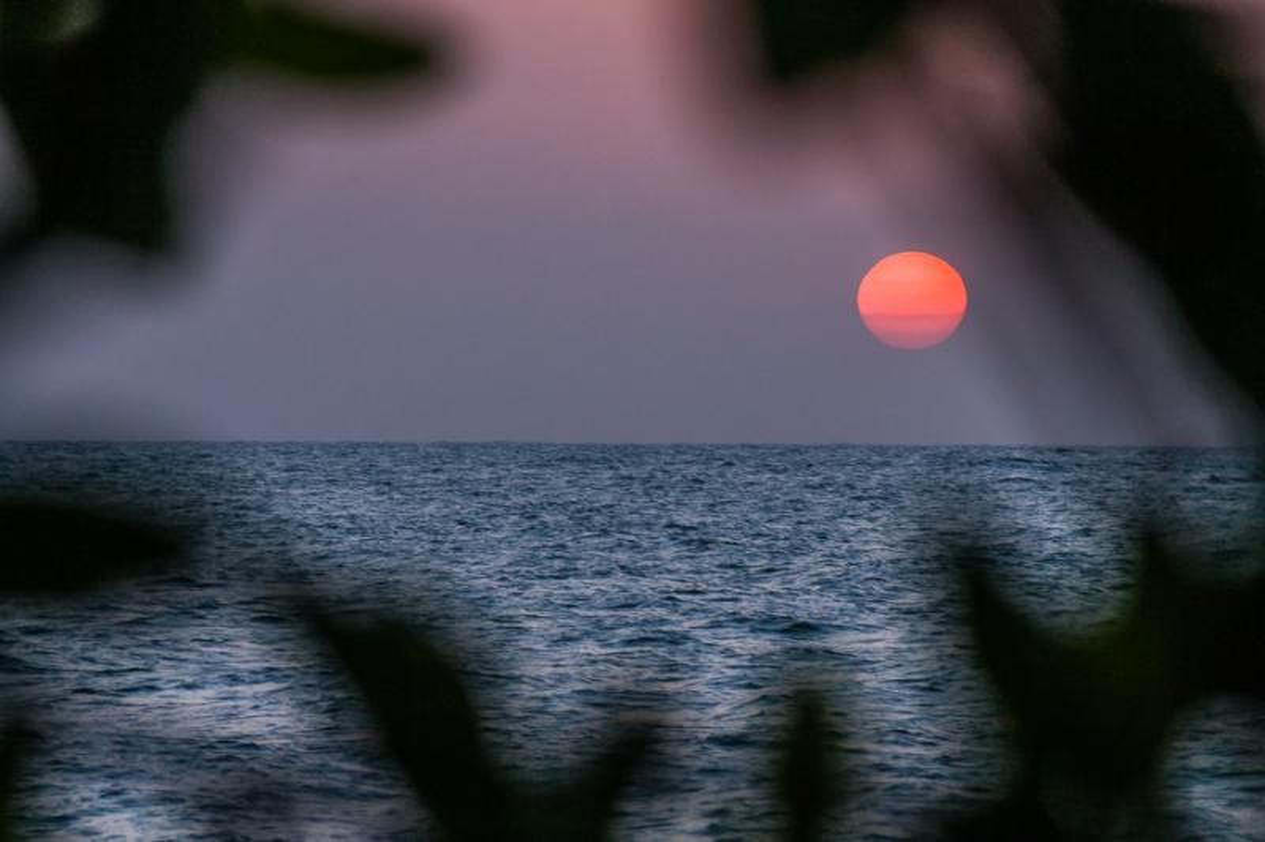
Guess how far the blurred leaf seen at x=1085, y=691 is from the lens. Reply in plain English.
I'd estimate 654 mm.
